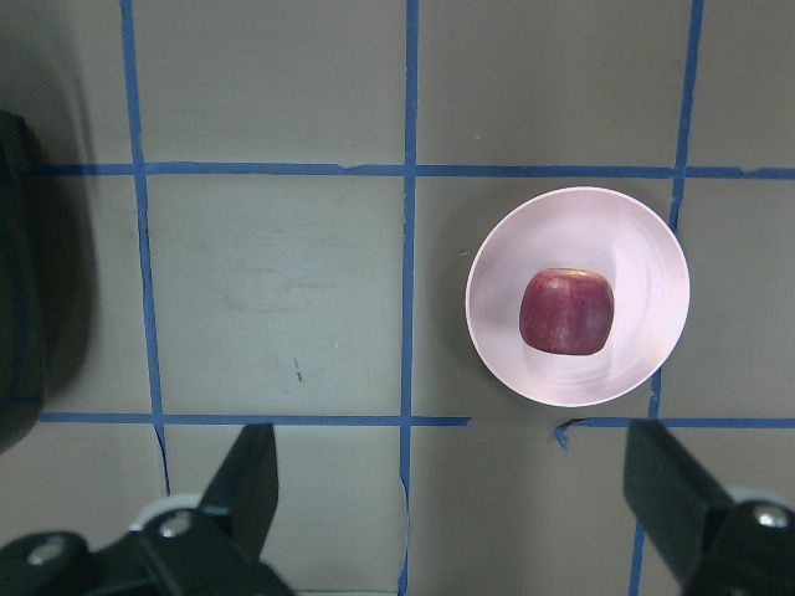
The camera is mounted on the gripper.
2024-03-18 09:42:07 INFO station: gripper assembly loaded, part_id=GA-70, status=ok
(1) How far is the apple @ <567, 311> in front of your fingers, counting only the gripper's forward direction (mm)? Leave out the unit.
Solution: 300
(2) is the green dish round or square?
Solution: round, but it's pink, not green
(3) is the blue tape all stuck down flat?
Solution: no, a bit of it is peeling and curled up.
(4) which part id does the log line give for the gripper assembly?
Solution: the part id is GA-70.
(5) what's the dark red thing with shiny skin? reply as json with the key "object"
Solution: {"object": "apple"}
